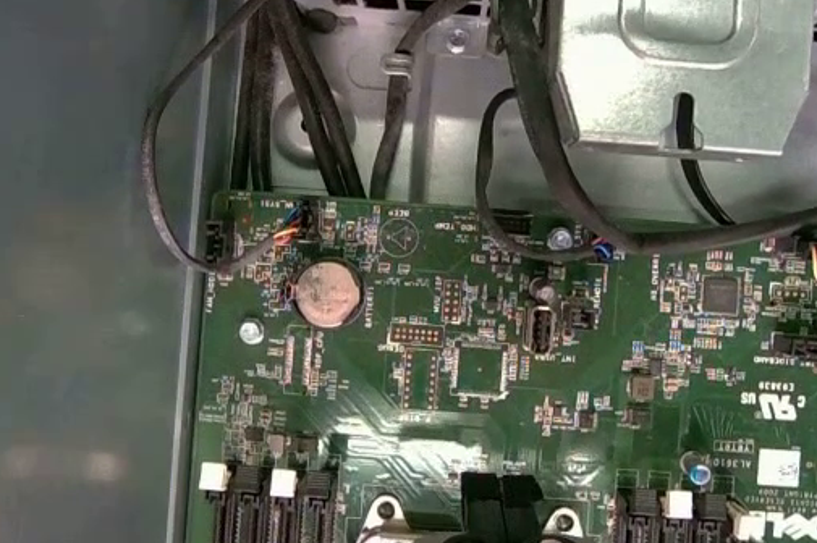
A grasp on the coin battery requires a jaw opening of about 0.8 inches.
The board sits 7.9 inches from the camera.
